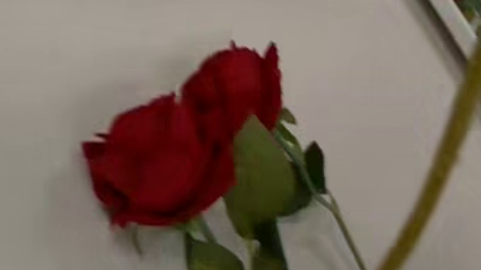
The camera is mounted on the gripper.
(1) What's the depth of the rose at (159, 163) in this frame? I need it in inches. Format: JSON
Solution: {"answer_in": 12.4}
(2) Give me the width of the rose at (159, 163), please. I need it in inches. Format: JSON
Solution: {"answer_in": 2.9}
